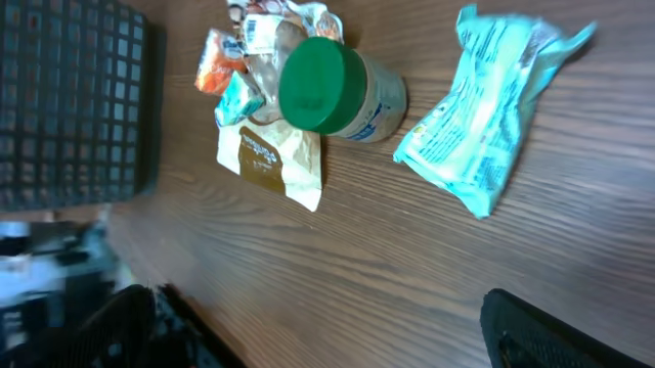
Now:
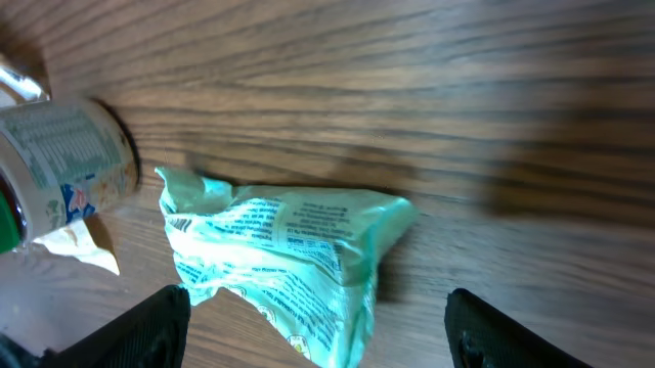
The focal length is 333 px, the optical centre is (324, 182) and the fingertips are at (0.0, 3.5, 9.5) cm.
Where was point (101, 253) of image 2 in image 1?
[315, 187]
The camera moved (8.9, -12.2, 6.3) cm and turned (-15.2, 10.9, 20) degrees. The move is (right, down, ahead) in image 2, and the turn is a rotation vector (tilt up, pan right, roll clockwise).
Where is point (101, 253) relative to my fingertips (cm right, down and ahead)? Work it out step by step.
In image 1: (315, 187)
Lens distortion: small
With the camera's turn undone = (315, 187) rotated by (15.2, -10.9, -20) degrees = (237, 112)
Disparity in y = 112 − 253 = -141 px
Pixels from centre = 112 − 182 = -70 px
Depth = (focal length × move down − pixels from centre × move ahead) / disparity = (333 × (-12.2) − (-70) × 6.3) / (-141) = (-4062.6 − (-441)) / (-141) = -3621.6 / (-141) = 25.7 cm
Right of the camera ≈ -17.4 cm
Down from the camera ≈ 5.5 cm
From the fingertips = (right, down, depth) − fingertips = (-17.4, 5.5, 25.7) − (0.0, 3.5, 9.5) = (-17.4, 2.0, 16.2) cm
Would closing now pinch that exact spot? no
